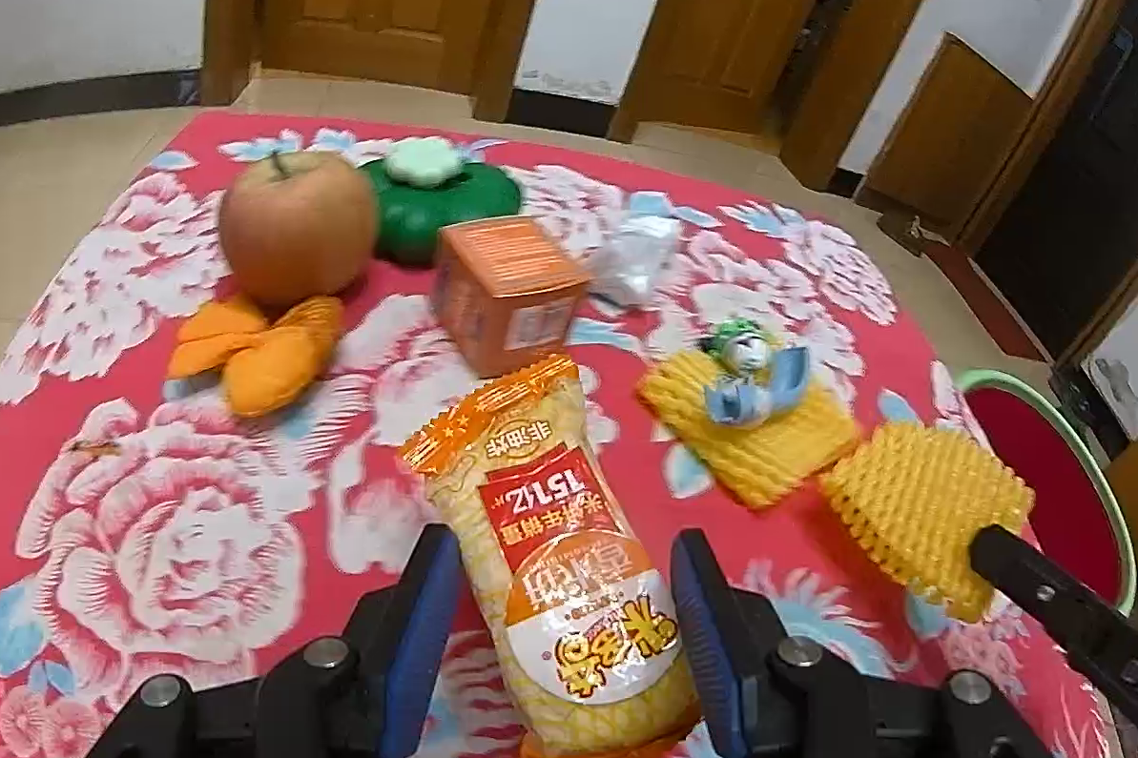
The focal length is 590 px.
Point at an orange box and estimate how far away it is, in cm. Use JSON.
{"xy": [507, 291], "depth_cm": 21.1}
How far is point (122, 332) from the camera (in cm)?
19.7
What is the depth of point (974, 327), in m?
1.837
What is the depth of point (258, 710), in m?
0.061
